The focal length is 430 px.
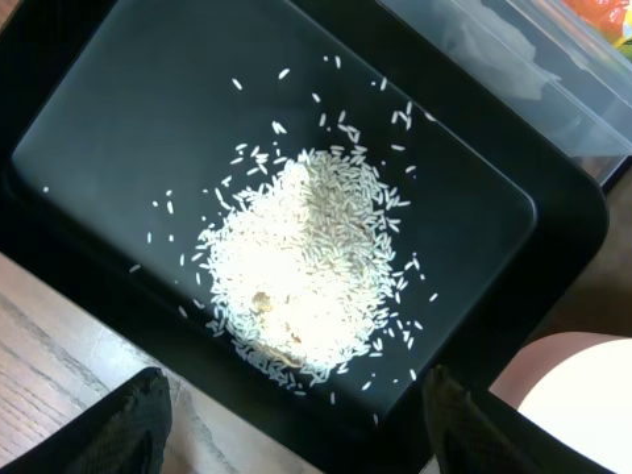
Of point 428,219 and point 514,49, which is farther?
point 428,219

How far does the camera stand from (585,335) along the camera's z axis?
0.738 feet

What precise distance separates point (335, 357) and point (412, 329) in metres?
0.046

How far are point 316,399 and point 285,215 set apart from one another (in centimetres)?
10.6

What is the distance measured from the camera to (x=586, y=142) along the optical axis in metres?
0.200

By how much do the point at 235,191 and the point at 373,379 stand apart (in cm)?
13.0

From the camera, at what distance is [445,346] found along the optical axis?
243 mm

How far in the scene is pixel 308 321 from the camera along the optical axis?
231mm

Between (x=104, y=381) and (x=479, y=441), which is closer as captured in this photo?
(x=479, y=441)

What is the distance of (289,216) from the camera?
0.225 meters

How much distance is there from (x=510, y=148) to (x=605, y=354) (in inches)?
4.24

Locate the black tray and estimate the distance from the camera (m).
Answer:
[80,132], 0.215 m

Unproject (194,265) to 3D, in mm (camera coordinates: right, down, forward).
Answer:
(-66, 15, 226)

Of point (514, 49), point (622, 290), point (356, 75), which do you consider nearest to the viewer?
point (514, 49)

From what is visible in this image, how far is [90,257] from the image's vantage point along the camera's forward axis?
219 mm

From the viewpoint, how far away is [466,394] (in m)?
0.078

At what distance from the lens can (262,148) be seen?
22.3 cm

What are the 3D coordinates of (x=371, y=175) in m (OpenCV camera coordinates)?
(0.029, -0.033, 0.230)
